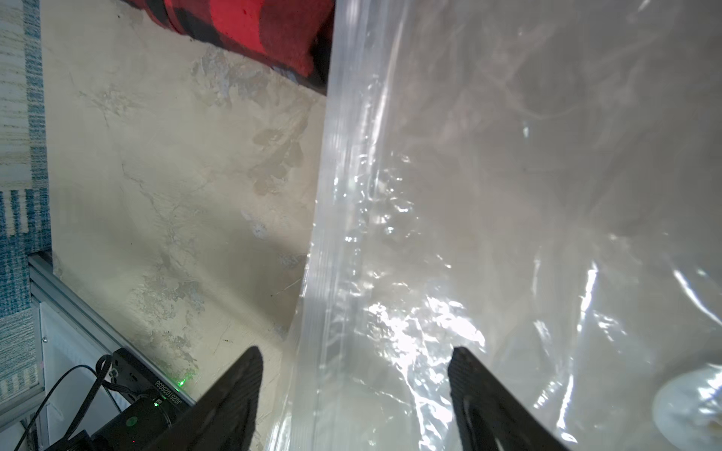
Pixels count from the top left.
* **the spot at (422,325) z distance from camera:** 7.5 in
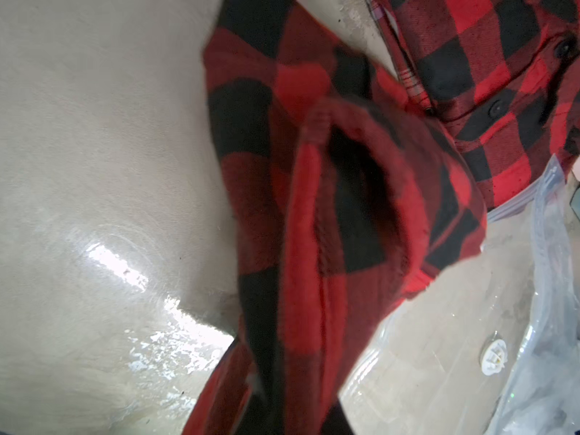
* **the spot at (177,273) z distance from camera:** 7.3 in
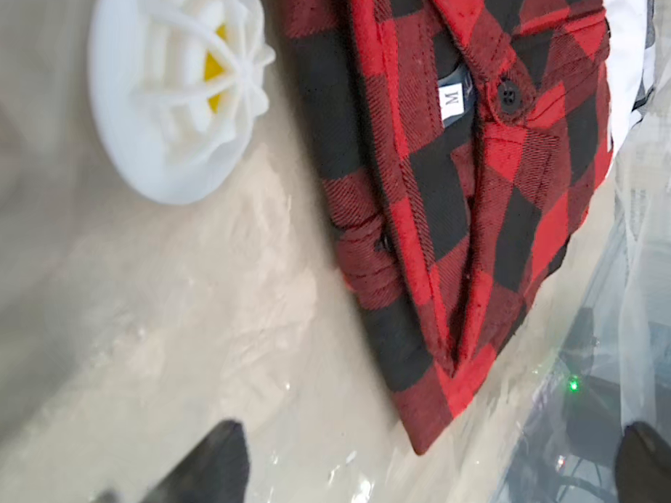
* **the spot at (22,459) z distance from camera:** 4.5 in
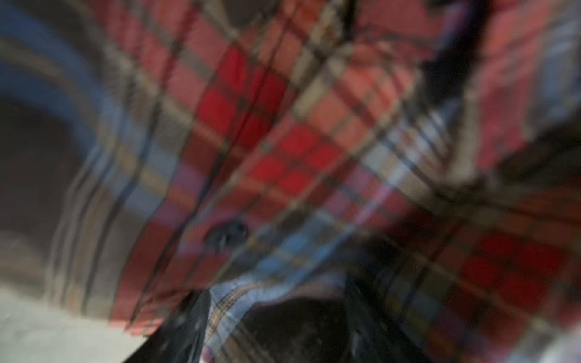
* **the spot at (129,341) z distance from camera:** 4.6 in
